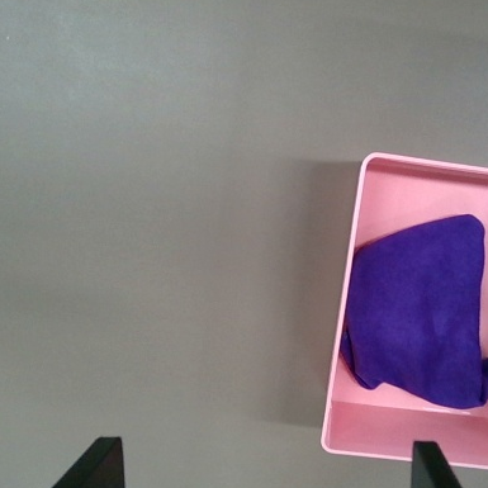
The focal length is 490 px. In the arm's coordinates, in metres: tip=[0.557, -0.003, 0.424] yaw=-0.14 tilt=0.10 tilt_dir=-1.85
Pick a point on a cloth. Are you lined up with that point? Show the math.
Cloth: at (410, 339)
Spot straight below the gripper: (296, 246)
Error right in the image ≈ 0.131 m
Error up in the image ≈ -0.108 m
Image right, in the arm's axes = (cos(yaw), sin(yaw)) = (cos(-0.14), sin(-0.14)) = (0.990, -0.140)
Image up, in the arm's axes = (-sin(yaw), cos(yaw)) = (0.140, 0.990)
Move = error right · image right + error up · image up = 0.131 · (0.990, -0.140) + (-0.108) · (0.140, 0.990) = (0.115, -0.125) m
Goal = tip + move = (0.557, -0.003) + (0.115, -0.125) = (0.672, -0.128) m
Distance to move = √(0.115² + (-0.125)²) = 0.170 m
Lined up (within 0.02 m)? 0.170 ≥ 0.02, so no
